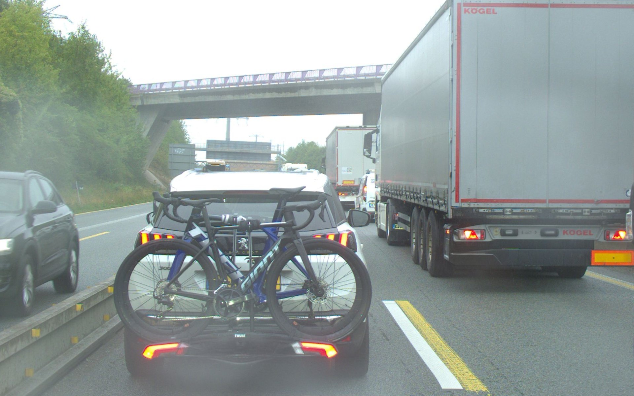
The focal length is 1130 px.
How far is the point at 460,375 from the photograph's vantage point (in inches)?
348

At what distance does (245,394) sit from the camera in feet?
23.3

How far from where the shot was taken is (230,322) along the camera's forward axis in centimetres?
711

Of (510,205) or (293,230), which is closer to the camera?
(293,230)

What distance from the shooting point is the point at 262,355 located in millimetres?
7118

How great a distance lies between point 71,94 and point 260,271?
56.9 metres

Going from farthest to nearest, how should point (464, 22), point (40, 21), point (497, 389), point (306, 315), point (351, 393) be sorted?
1. point (40, 21)
2. point (464, 22)
3. point (497, 389)
4. point (306, 315)
5. point (351, 393)

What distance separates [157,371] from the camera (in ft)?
23.4

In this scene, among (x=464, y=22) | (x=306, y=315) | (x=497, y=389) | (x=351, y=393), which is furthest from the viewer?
(x=464, y=22)

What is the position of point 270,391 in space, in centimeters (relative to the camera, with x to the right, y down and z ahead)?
(-28, 123, 707)

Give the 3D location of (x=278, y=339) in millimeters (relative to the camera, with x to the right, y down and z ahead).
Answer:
(-227, 913, 7136)

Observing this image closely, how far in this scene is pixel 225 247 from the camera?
23.9 feet

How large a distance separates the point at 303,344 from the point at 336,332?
22cm

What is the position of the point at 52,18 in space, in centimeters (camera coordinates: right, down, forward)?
(-1471, -980, 6345)

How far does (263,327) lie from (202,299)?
760 millimetres

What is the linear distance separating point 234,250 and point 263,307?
41 centimetres

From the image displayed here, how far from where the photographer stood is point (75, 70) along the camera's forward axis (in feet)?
244

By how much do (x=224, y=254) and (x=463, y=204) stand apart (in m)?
7.49

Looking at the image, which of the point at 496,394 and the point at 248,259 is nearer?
the point at 248,259

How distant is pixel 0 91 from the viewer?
153 feet

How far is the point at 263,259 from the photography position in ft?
23.6

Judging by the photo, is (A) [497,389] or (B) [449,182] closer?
(A) [497,389]

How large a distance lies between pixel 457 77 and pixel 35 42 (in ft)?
157
